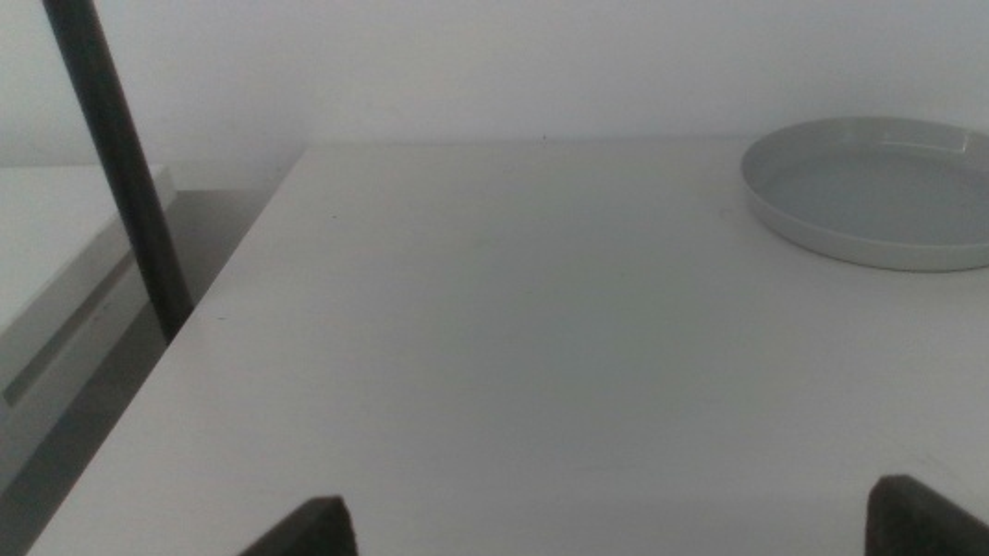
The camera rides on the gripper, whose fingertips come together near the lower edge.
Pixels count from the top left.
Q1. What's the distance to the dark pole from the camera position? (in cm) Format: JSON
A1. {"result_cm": 42.4}

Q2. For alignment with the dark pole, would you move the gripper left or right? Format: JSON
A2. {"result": "left"}

